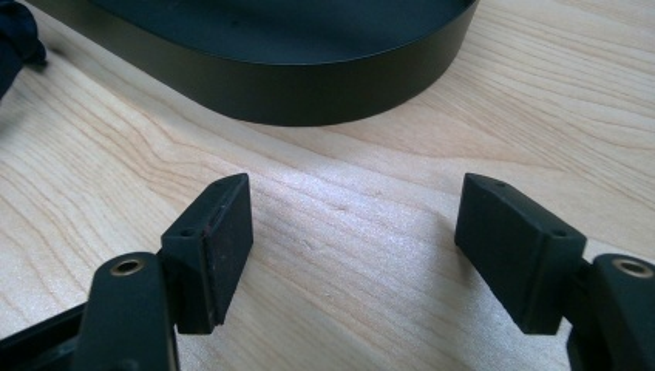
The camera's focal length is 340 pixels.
The depth of the point at (502,240) is 7.1 centimeters.
A straight line from the point at (243,139) to the point at (524,184) would be 10.0 centimeters long.
From the viewpoint of this photo, the point at (456,37) is 12.1 centimeters away.
Seen from the camera, of the point at (524,184) and the point at (601,85) the further one is the point at (601,85).
The depth at the point at (39,232) is 10.6 centimeters.
The straight-line distance between the point at (39,232) and the point at (456,37) is 15.5 centimeters.
Looking through the camera, the point at (243,139) is about 12.3 centimeters away.
The point at (601,85) and the point at (383,127) sit about 9.3 centimeters from each other.
